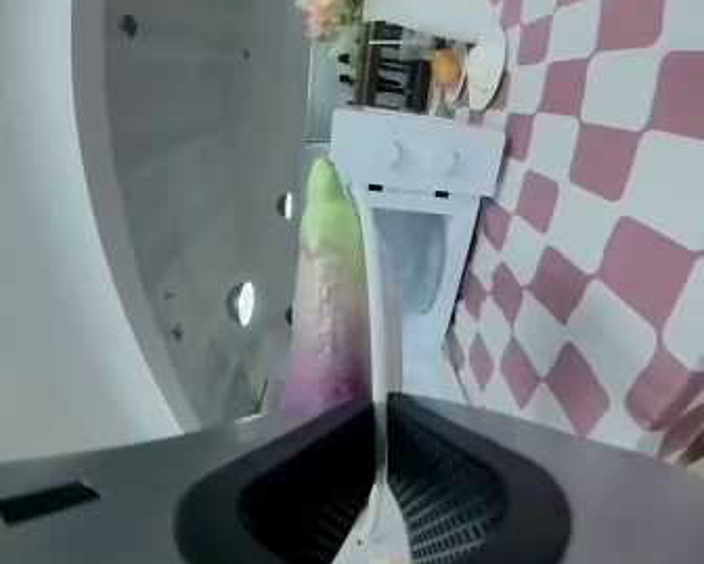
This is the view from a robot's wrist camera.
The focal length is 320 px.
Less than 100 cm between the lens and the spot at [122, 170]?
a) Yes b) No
b
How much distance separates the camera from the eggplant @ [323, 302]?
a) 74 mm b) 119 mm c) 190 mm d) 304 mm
b
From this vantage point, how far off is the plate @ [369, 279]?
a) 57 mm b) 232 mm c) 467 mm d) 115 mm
d
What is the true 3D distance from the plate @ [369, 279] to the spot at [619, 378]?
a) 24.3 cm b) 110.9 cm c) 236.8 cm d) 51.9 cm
a
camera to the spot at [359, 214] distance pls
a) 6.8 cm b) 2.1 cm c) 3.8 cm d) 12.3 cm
d
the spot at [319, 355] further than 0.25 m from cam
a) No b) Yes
a
